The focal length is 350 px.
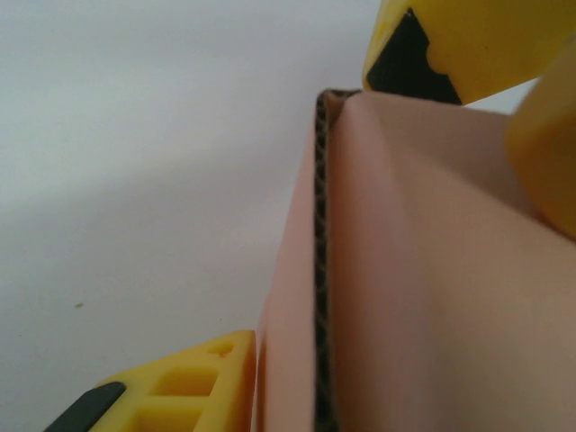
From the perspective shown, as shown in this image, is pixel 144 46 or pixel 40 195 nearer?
pixel 40 195

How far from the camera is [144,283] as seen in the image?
0.13 metres

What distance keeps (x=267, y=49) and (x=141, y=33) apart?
8.6 cm

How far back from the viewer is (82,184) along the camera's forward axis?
151 millimetres

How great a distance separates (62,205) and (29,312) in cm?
4.6

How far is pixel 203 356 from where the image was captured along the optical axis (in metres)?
0.07

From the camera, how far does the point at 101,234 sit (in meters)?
0.14

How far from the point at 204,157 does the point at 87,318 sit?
89mm

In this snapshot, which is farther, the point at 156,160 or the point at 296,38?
the point at 296,38

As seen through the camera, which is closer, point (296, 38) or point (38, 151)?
point (38, 151)

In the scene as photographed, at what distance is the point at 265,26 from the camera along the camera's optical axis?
274mm

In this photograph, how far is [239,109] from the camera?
20.3cm

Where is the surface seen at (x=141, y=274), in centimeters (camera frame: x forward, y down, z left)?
(13.1, 2.2, 5.3)

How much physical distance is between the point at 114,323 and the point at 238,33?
0.733 feet

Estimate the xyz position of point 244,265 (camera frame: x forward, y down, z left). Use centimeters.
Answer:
(14.1, 1.9, 1.6)

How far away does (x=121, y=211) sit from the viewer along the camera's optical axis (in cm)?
14.7

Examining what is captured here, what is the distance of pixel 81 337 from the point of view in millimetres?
114

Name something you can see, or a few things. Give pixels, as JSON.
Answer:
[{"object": "salmon-pink corrugated card sheet", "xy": [432, 269]}]
